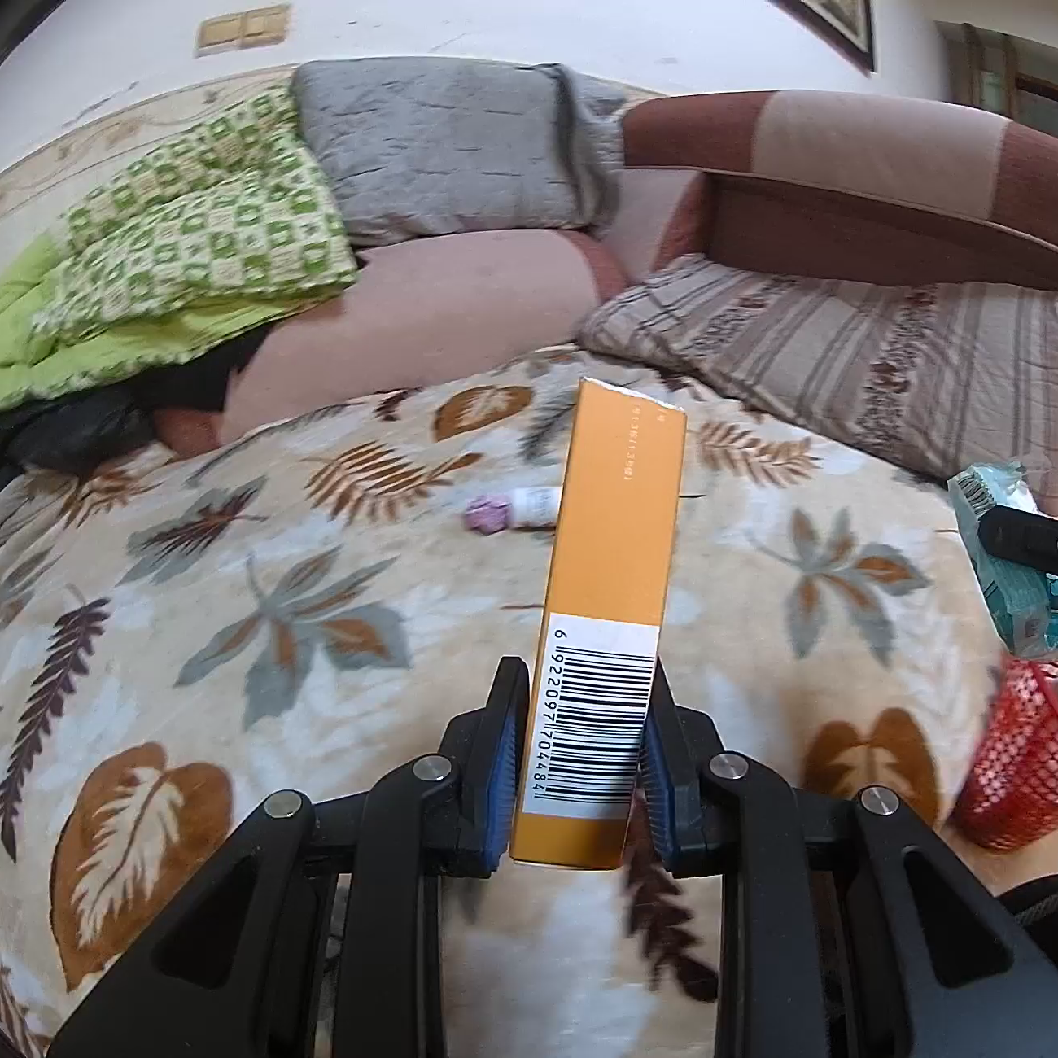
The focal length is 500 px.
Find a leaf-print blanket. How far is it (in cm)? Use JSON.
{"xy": [177, 618], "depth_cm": 25.9}
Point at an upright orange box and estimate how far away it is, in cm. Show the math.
Location: (607, 601)
Edges: (541, 619), (658, 637)
Size in the image = √((658 - 541)² + (637 - 619)²) = 118 px
Real size ≈ 2.3 cm
Distance from the camera = focal length × real size / size in the image = 500 × 2.3 / 118 = 9.7 cm
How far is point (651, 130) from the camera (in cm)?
77.7
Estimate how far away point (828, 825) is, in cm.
6.5
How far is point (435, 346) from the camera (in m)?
0.646
